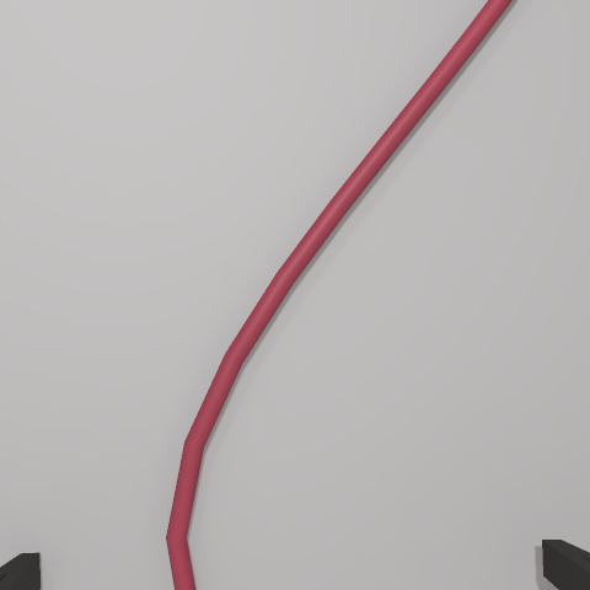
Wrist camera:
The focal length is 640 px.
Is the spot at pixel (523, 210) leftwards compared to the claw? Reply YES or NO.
NO
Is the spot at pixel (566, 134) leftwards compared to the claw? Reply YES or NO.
NO
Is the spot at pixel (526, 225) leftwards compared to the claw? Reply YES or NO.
NO
